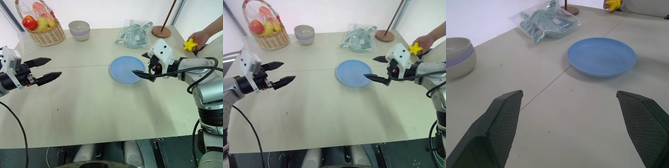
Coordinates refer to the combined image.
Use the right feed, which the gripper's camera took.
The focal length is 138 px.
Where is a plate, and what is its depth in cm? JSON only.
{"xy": [602, 57], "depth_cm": 42.2}
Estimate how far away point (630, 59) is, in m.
0.382
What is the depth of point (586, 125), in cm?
27.0
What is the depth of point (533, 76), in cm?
40.1
